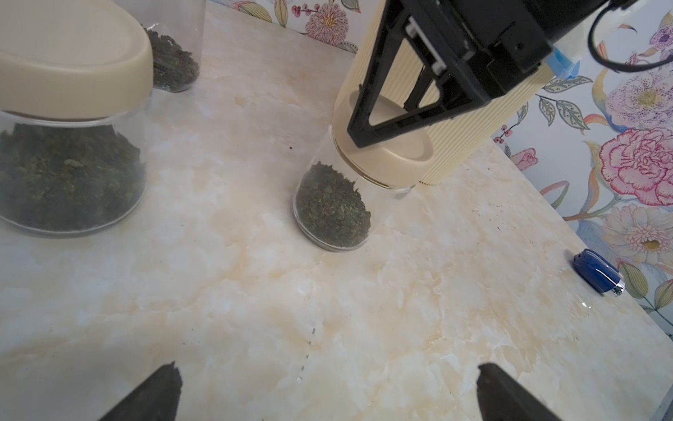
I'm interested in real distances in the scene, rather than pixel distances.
Measure pixel x=514, y=374 to pixel x=634, y=190, straight line. ~549 mm
What's the spatial distance between pixel x=369, y=274 and pixel x=543, y=99? ~710 mm
If I drew a straight line from pixel x=534, y=132 to pixel x=567, y=272, how long would it be? ~393 mm
What's the z-distance of pixel x=369, y=274 from the camera? ~284 mm
Given 590 mm, is pixel x=514, y=374 nearer the camera than that? yes
Judging by depth only, is pixel x=254, y=356 nearer to the viewer than pixel x=534, y=132? yes
Which sits in front relative to the camera, pixel x=634, y=190 or pixel x=567, y=272? pixel x=567, y=272
